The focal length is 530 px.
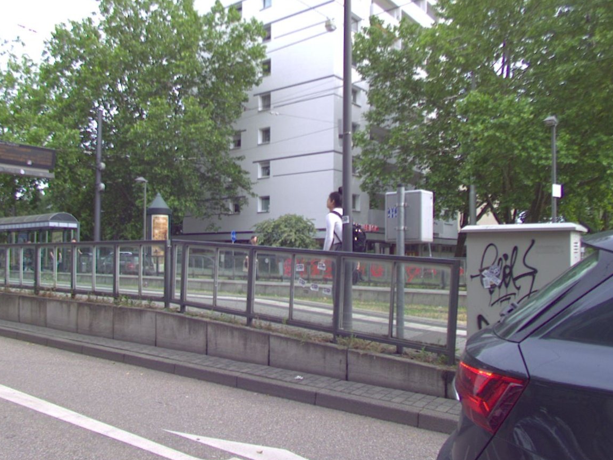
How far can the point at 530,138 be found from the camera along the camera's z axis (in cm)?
2742

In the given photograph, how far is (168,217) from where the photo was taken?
32418 millimetres

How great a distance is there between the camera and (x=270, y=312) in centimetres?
724

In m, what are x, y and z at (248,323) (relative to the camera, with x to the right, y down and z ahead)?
(-0.68, 1.06, 6.12)

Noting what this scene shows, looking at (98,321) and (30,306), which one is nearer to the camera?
(98,321)

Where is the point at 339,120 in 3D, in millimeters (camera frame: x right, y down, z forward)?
(346, -1152, 5875)

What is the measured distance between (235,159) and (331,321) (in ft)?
121

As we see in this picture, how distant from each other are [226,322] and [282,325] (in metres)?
0.70

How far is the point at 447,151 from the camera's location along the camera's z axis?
125ft

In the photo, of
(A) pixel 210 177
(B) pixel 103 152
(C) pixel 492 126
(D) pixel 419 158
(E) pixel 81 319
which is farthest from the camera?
(A) pixel 210 177

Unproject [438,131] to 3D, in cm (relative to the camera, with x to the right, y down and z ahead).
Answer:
(822, -606, 3491)

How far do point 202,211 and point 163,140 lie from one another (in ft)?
20.7

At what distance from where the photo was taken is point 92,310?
786 cm

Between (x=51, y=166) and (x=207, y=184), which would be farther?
(x=207, y=184)

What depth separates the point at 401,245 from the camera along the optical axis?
5283mm

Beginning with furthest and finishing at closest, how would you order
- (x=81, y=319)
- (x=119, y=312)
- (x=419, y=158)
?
(x=419, y=158)
(x=81, y=319)
(x=119, y=312)

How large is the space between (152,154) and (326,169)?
42.9ft

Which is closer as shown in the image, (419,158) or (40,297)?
(40,297)

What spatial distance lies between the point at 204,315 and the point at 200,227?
41.8 m

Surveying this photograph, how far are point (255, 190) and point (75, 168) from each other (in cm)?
1437

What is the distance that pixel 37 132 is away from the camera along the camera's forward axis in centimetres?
3343

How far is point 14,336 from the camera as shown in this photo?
27.4 feet

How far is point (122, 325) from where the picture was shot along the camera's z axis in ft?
24.5
